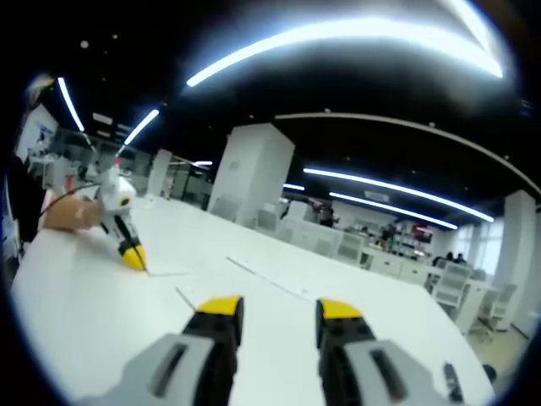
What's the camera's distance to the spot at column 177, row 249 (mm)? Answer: ~431 mm
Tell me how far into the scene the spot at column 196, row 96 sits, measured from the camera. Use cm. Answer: ~249.6 cm
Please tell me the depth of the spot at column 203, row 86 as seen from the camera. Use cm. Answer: ~222.4 cm
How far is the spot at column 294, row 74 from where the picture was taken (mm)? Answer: ~1822 mm
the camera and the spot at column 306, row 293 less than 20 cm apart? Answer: no
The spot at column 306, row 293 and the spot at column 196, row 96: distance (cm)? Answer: ~350.5 cm
